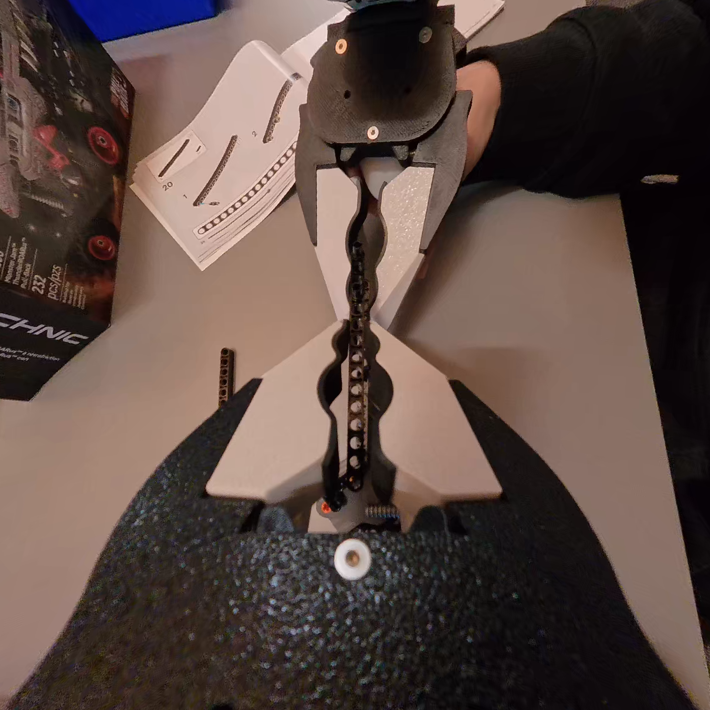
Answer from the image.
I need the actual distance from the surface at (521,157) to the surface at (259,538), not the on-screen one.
27.0 cm
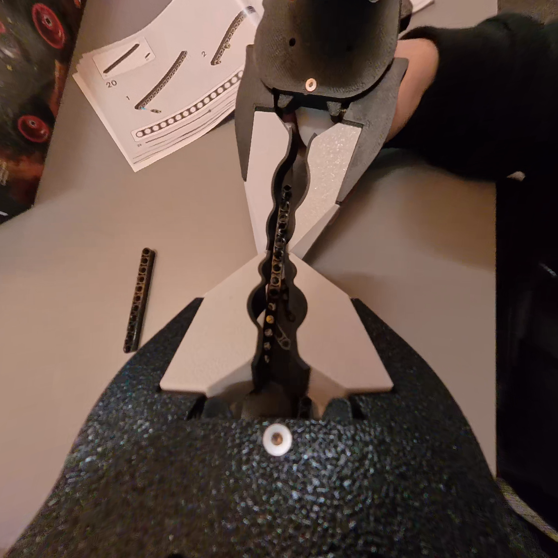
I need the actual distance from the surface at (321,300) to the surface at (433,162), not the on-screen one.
23.3 cm
